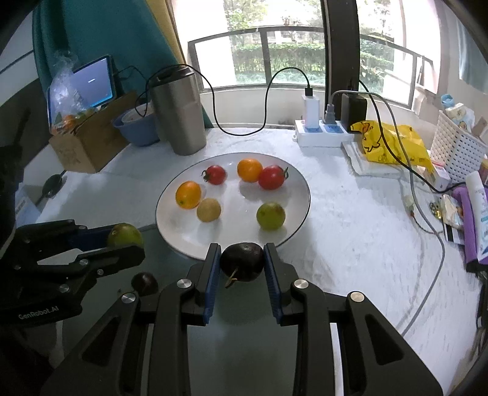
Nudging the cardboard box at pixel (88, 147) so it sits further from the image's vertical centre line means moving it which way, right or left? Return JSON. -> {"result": "left"}
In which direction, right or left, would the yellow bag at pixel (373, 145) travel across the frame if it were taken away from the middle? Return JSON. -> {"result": "right"}
